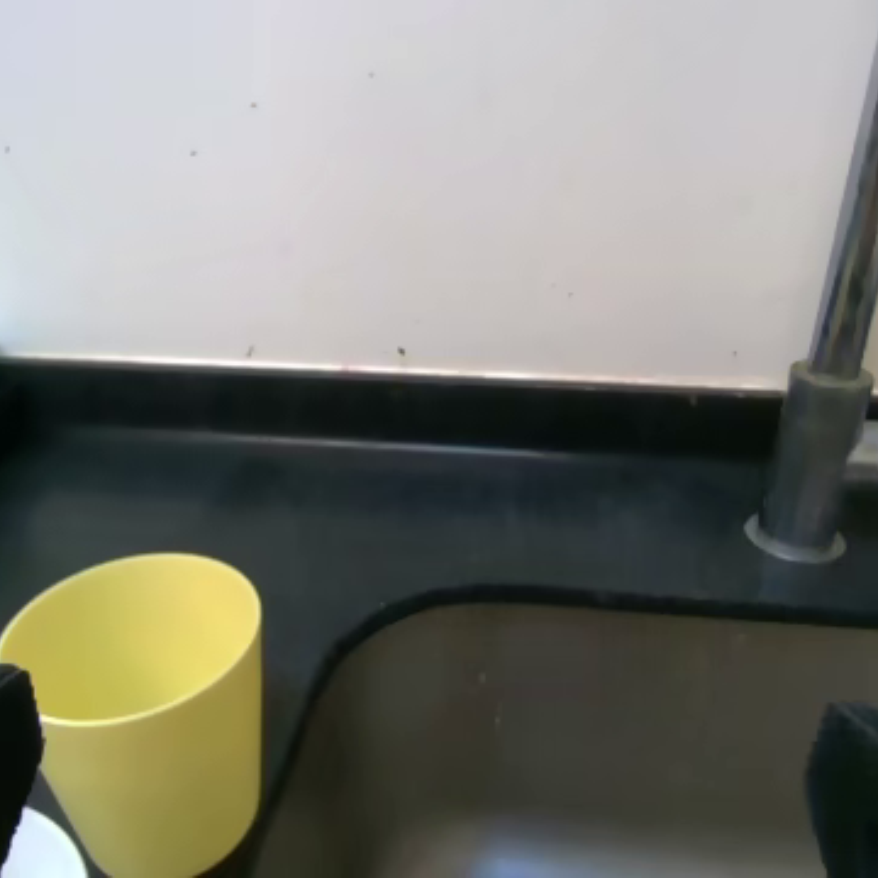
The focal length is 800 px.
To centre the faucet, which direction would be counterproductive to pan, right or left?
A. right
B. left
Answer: B.
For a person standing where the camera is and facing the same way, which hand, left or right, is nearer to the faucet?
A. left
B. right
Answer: B.
